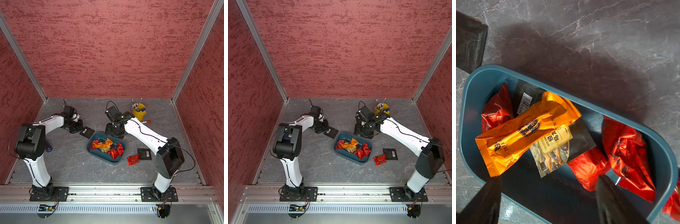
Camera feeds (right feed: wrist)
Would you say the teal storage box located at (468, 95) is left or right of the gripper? left
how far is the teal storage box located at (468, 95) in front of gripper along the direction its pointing approx. 0.118 m
